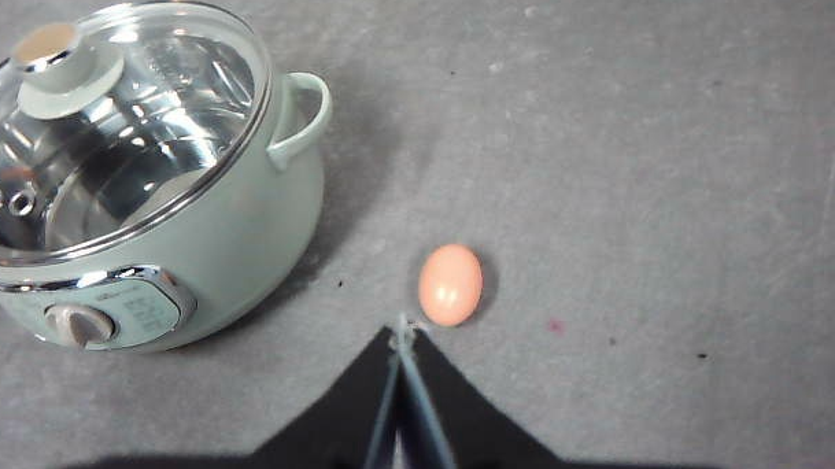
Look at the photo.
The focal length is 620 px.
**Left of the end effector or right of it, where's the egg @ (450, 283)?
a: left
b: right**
b

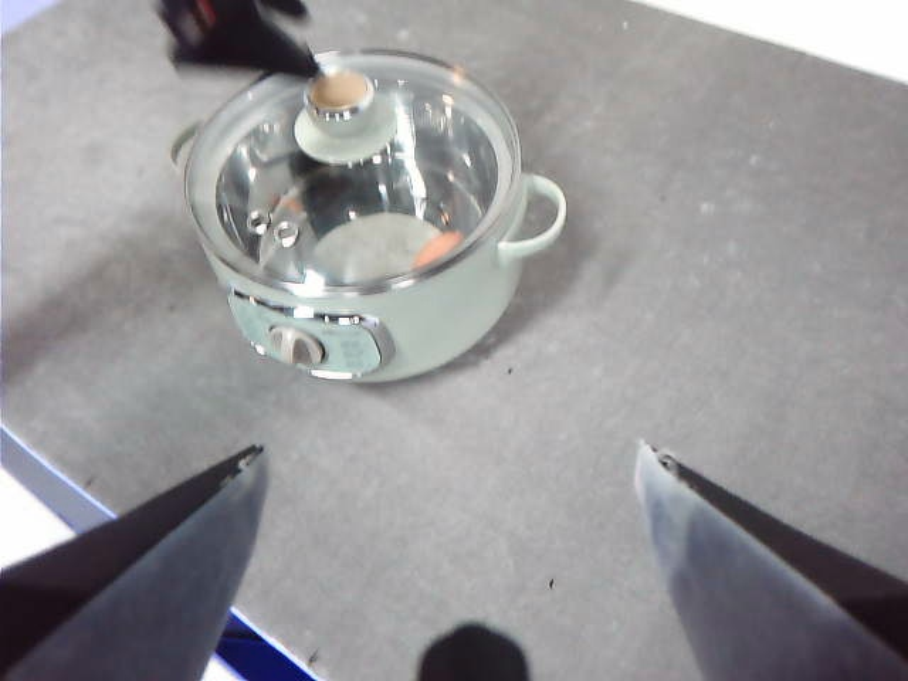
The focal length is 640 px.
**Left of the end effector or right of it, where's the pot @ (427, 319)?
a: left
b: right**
a

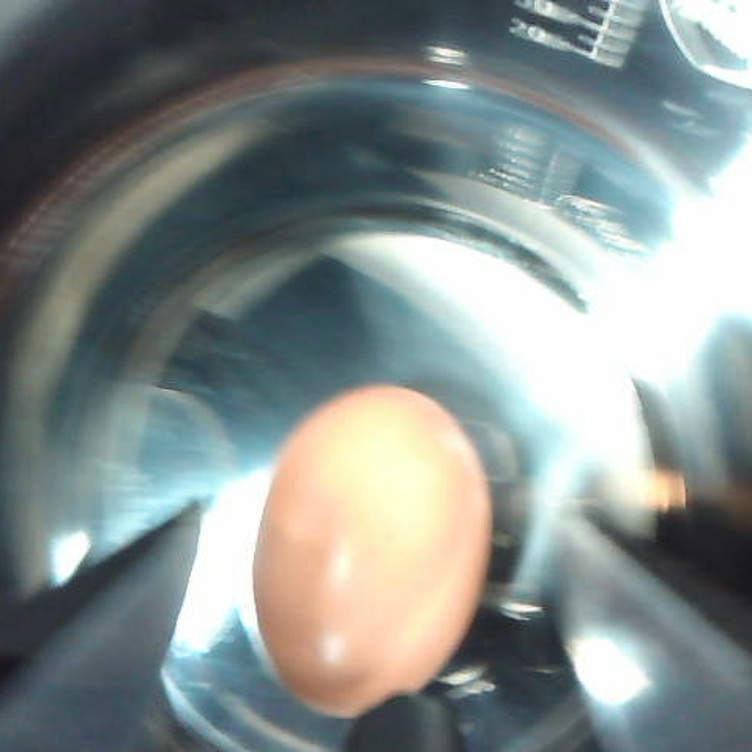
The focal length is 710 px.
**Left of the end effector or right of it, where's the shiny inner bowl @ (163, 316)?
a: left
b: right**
a

